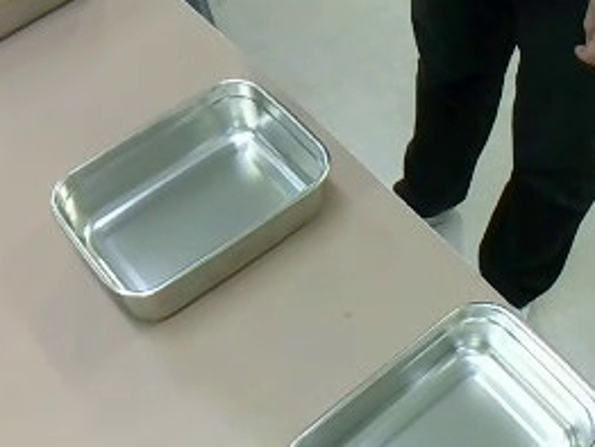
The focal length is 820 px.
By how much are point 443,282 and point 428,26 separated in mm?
706

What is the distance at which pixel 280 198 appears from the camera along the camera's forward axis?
0.63 m

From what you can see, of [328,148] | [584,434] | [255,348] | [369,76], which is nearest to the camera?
[584,434]

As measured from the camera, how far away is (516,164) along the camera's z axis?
122.5 centimetres

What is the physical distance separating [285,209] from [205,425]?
0.522 feet

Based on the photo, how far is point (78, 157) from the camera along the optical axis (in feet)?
2.21

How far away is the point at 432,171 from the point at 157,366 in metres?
1.04

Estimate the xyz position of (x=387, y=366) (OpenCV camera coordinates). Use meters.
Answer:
(0.056, 0.089, 0.504)

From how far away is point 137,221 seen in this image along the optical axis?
0.63 metres

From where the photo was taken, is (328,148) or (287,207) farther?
(328,148)

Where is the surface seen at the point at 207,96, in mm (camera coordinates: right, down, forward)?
(-70, -99, 633)

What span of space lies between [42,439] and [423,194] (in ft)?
3.79

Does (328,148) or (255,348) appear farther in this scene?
(328,148)

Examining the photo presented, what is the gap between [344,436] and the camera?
0.51 meters

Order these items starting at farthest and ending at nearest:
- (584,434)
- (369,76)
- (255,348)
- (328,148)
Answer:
(369,76), (328,148), (255,348), (584,434)

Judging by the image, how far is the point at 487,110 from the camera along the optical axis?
1.36m

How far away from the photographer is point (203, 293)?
1.939ft

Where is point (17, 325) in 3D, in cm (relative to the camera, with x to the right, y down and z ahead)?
(-21.1, 7.4, 58.8)

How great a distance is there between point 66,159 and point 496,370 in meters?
0.39

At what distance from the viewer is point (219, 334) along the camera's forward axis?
577mm

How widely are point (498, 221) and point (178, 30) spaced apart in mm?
792

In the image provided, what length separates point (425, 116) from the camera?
1.42 metres
